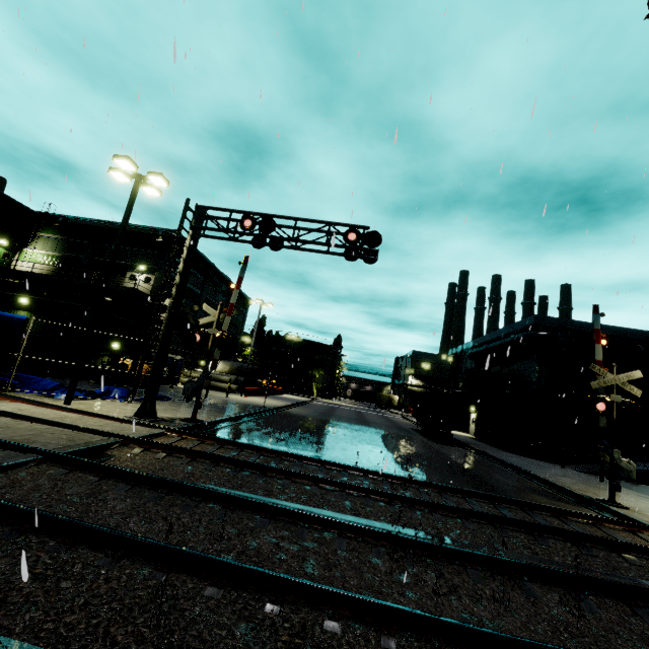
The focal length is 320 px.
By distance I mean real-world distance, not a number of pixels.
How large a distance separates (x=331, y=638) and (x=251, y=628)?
0.82 metres

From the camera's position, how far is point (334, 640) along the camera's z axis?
332 centimetres

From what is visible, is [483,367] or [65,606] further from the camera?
[483,367]

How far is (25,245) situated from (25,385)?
27787 millimetres

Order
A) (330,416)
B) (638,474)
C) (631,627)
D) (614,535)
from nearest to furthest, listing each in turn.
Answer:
(631,627), (614,535), (638,474), (330,416)

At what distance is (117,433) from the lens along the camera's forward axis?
29.0 feet

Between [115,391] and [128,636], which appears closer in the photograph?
[128,636]

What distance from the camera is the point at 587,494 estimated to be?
43.1 ft

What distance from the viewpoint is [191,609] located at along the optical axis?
3.39 metres

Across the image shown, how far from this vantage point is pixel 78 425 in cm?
954

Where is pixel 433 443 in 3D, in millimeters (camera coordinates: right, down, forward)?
(8036, 8784, 23922)

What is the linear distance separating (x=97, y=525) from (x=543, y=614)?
20.0ft

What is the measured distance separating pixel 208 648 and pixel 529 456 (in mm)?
27336

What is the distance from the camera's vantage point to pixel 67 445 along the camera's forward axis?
750 cm

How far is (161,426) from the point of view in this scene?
35.6ft

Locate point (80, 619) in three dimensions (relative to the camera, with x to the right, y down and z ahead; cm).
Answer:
(-232, 281, 309)

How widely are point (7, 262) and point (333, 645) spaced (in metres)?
44.1

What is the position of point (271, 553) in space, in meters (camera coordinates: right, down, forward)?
(-0.78, 3.36, 4.76)

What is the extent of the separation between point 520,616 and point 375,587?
1967 mm

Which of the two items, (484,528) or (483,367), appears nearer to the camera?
(484,528)

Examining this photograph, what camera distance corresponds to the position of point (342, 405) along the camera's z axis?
61.2 meters

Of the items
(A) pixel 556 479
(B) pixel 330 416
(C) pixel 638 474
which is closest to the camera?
(A) pixel 556 479

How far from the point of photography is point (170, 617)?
3.27m
